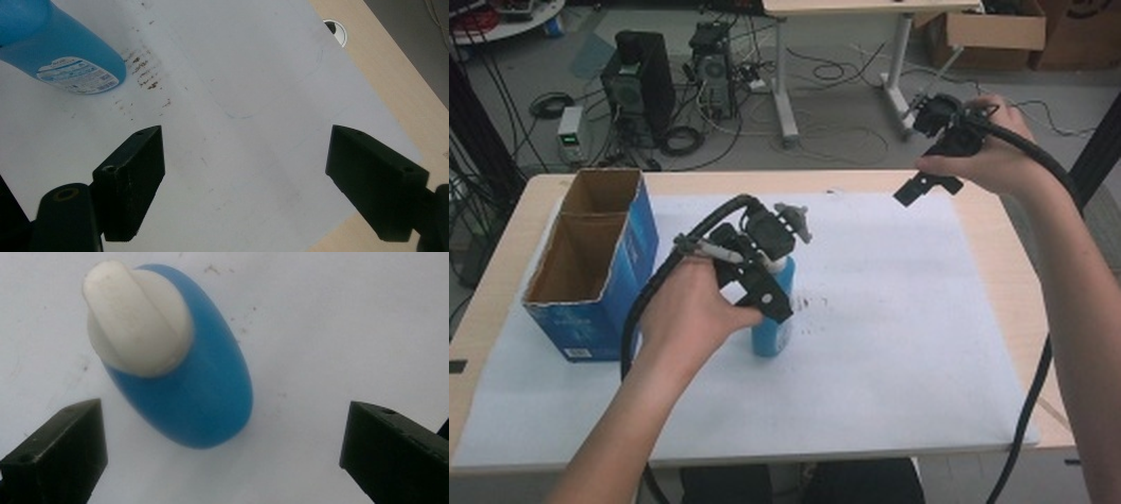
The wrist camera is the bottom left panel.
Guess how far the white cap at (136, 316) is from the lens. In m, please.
0.086 metres
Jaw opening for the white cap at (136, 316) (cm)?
3.1 centimetres
